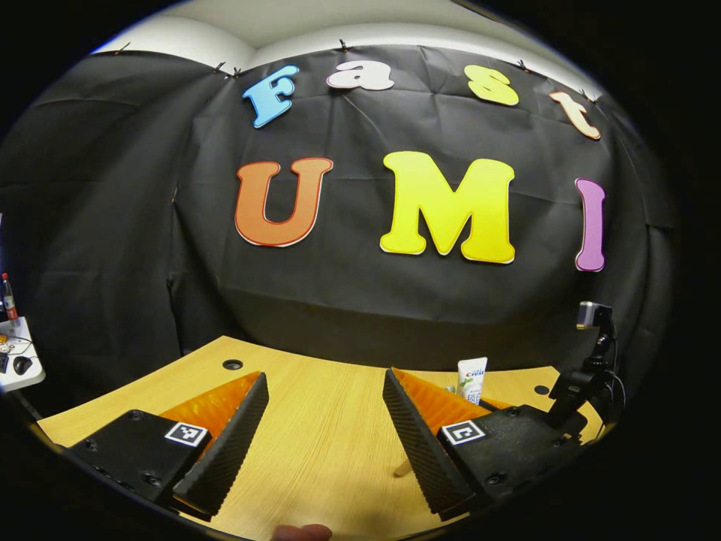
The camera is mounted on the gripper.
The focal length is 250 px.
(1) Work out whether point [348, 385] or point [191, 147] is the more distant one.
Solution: Point [191, 147].
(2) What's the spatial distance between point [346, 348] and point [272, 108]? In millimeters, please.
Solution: 1021 millimetres.
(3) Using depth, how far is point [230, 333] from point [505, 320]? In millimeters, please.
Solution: 870 millimetres.
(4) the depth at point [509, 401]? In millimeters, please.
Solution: 387 millimetres.
